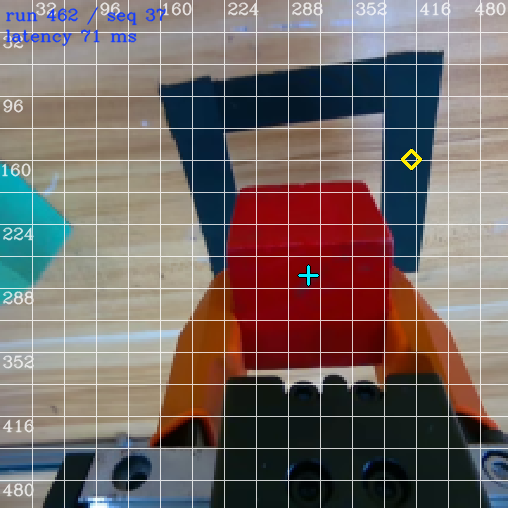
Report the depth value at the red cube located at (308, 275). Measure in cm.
10.4 cm.
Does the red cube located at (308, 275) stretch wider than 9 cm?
Nope.
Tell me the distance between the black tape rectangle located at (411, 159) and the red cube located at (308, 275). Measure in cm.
9.2 cm.
